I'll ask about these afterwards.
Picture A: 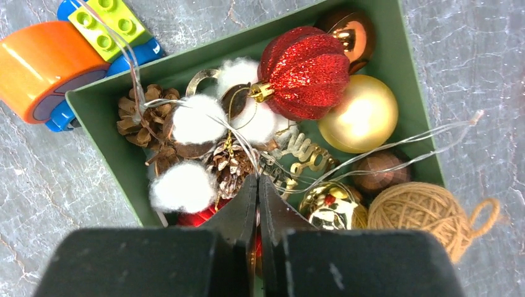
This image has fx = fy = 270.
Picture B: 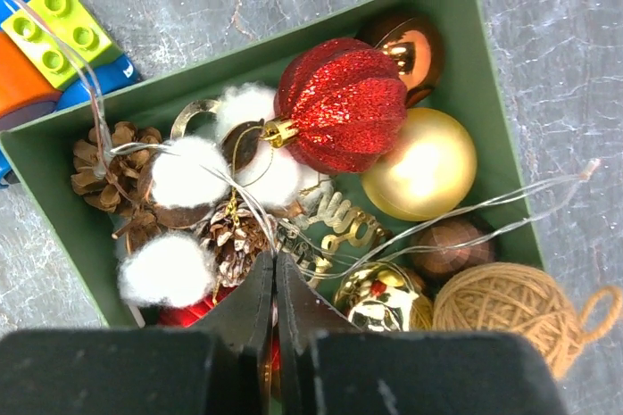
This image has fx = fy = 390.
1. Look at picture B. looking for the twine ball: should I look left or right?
right
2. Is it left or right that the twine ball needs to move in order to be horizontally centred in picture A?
left
